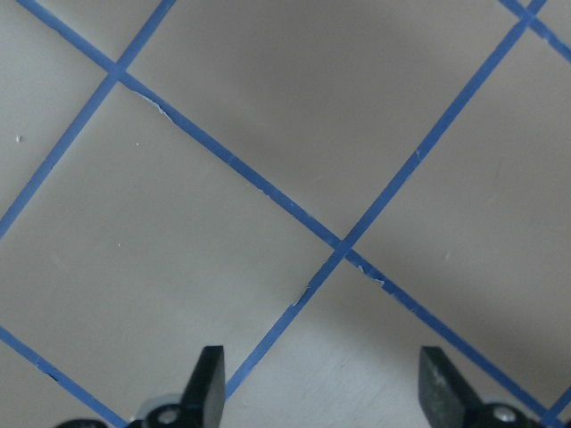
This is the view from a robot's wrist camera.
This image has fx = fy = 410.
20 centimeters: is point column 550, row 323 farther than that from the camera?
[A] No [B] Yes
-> B
